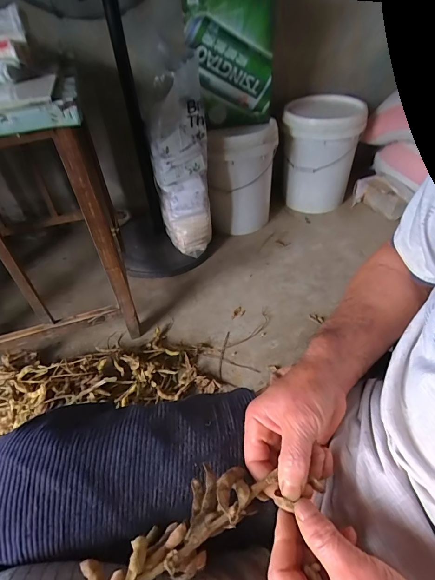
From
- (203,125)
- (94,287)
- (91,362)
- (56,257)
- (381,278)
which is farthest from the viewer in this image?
(56,257)

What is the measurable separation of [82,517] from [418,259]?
421 millimetres

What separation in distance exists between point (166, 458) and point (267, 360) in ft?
2.052

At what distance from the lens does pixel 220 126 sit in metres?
1.198

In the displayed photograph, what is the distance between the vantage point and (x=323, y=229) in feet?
4.485

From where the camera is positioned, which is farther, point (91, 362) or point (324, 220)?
point (324, 220)

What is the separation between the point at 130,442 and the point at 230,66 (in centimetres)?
112.3

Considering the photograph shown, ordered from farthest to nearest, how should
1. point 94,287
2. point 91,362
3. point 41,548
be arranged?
1. point 94,287
2. point 91,362
3. point 41,548

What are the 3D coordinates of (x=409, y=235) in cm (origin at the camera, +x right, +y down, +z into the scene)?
(22.5, -6.4, 39.4)

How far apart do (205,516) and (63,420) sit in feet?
0.571

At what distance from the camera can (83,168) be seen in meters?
0.645

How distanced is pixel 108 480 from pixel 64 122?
559 millimetres

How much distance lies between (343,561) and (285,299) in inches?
33.81

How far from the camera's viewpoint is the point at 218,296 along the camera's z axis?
3.625ft

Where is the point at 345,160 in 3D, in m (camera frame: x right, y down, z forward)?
(0.498, -0.507, 1.310)

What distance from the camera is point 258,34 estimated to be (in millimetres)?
1008

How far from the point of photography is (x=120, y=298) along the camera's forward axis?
876 mm

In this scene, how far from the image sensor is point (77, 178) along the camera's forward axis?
2.125 feet

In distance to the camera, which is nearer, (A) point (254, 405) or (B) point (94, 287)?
(A) point (254, 405)

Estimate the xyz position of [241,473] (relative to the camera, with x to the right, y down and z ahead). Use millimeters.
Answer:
(21, 164, 300)

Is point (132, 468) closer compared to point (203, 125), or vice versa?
point (132, 468)

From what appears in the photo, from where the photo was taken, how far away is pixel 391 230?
4.400 ft

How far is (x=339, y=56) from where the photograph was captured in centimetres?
133.4
